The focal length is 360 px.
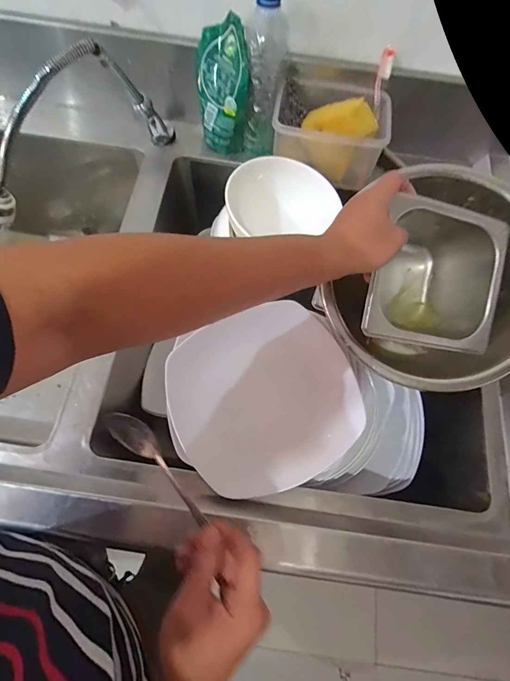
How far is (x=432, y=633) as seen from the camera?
1282mm

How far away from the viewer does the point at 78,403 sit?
46.0 centimetres

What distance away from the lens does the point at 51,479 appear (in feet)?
1.387

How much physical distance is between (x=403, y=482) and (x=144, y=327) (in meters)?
0.430

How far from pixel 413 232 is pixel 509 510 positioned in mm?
378

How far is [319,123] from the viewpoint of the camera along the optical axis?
54.7cm

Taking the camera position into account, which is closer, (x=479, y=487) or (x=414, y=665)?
(x=479, y=487)

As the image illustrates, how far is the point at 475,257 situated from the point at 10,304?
0.523 meters

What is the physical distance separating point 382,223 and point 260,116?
34.3 cm

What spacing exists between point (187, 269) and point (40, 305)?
0.100 metres

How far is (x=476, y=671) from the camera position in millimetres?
1163

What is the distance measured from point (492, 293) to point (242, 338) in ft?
1.047

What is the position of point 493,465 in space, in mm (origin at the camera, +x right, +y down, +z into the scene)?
(304, 159, 461)

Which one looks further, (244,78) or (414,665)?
(414,665)

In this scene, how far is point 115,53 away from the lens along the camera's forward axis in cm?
60.6

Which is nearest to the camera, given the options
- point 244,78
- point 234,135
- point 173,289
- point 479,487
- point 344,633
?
point 173,289

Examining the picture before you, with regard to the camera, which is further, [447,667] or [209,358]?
[447,667]

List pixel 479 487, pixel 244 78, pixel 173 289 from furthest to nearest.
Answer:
1. pixel 244 78
2. pixel 479 487
3. pixel 173 289

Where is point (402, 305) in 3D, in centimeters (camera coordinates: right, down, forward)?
(21.5, -5.1, 52.7)

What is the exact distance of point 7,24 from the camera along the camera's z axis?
0.555m

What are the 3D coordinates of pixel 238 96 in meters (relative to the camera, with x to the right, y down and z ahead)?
(-0.025, -0.371, 0.551)

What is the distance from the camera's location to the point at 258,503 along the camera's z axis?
423mm

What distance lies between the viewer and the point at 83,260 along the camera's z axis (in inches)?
9.15
